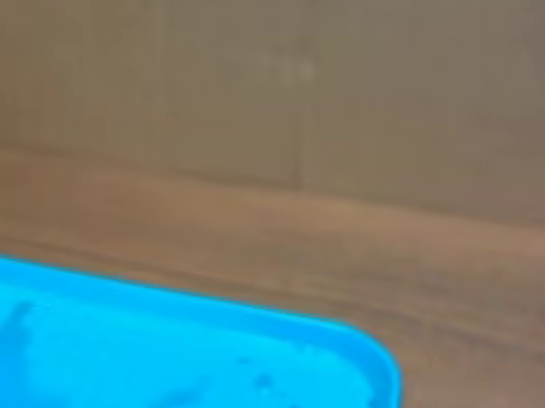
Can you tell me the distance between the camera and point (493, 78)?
0.598m

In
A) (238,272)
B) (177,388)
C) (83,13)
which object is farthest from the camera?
(83,13)

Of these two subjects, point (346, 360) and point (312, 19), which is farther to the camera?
point (312, 19)

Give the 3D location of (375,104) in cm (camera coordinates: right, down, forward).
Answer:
(8.5, -8.7, 63.0)

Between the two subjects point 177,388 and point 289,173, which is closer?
point 177,388

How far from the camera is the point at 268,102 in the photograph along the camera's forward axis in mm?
653

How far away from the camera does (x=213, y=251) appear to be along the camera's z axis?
0.584 meters

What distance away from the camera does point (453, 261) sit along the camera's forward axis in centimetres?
58.7

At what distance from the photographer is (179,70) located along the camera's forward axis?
2.170 ft

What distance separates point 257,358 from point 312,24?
0.298 metres

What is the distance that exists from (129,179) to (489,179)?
328 millimetres

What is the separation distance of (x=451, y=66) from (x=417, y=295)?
0.629ft

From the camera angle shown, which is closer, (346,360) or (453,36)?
(346,360)

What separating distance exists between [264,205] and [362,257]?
0.112 metres

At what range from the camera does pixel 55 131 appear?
0.732 metres

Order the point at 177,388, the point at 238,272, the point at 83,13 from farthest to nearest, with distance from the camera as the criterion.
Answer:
the point at 83,13
the point at 238,272
the point at 177,388

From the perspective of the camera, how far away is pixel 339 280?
556 mm

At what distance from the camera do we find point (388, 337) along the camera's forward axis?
1.646 feet

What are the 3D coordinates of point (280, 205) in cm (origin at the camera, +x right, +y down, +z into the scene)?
(0.5, 0.1, 65.3)

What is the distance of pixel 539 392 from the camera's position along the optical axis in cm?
46.6

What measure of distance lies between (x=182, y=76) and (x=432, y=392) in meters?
0.367

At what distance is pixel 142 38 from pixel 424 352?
38.1 cm

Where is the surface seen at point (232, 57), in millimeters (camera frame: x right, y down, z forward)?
(-39, -135, 641)
